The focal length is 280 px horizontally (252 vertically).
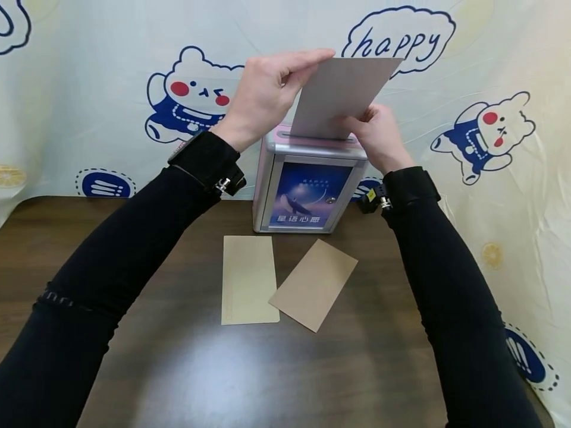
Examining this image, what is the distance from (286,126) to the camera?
51.0 cm

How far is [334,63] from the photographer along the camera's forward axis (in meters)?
0.385

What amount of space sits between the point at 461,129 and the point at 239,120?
593 mm

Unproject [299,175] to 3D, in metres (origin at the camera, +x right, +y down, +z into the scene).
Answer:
(0.026, -0.081, 0.534)

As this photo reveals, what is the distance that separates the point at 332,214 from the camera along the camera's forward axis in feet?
2.100

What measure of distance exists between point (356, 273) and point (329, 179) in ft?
0.829

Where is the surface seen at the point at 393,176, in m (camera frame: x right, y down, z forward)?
(0.150, -0.058, 0.386)

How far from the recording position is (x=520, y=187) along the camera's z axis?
1.660 ft

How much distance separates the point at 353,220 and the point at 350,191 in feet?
0.504

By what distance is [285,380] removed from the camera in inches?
18.14

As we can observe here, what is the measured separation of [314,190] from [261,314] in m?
0.289

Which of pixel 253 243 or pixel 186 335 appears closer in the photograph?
pixel 186 335

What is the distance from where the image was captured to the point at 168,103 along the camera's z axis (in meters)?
0.498

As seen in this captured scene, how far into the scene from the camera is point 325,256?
2.062 ft

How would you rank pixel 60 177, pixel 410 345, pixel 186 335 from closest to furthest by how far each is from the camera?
pixel 186 335 < pixel 410 345 < pixel 60 177

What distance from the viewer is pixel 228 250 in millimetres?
619

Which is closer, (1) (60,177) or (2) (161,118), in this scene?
(2) (161,118)

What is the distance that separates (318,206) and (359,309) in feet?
0.828

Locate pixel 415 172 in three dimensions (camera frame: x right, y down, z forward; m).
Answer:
(0.176, -0.063, 0.379)

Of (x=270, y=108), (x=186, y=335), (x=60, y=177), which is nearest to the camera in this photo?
(x=270, y=108)

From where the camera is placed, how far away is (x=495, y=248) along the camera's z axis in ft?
1.875

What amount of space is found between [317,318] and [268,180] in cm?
31.3

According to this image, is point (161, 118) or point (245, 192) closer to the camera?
point (161, 118)
